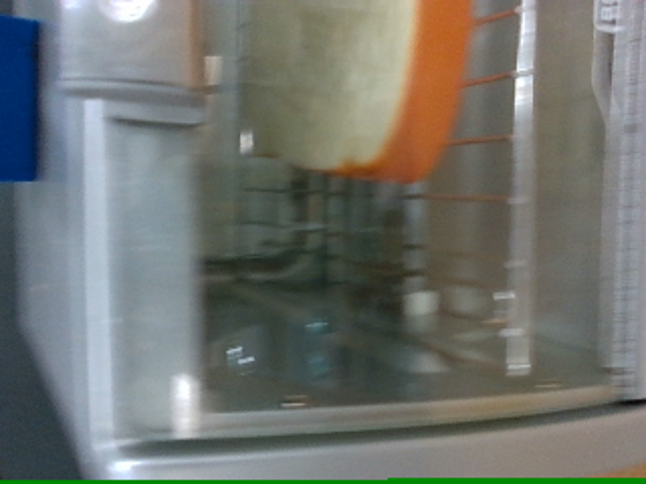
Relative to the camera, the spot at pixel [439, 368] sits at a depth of 19.8 cm.
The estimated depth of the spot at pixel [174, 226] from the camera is 14.6 cm.
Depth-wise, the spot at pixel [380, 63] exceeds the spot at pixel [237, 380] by 2.7 cm.
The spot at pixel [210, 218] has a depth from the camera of 36.0 cm.
